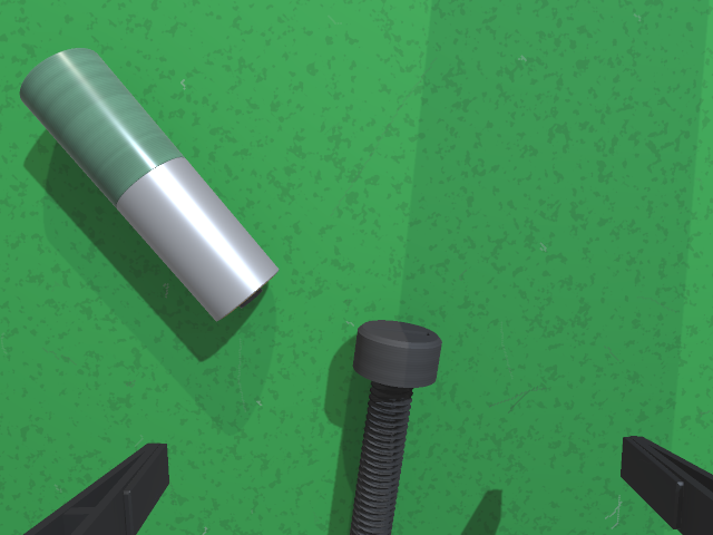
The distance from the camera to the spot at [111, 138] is 110 millimeters.
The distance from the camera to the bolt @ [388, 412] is 126 millimeters.
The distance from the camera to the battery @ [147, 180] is 111 millimeters.
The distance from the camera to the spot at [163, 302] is 136 millimeters.
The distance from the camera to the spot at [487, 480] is 148 millimeters.
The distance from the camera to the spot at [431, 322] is 140 millimeters.
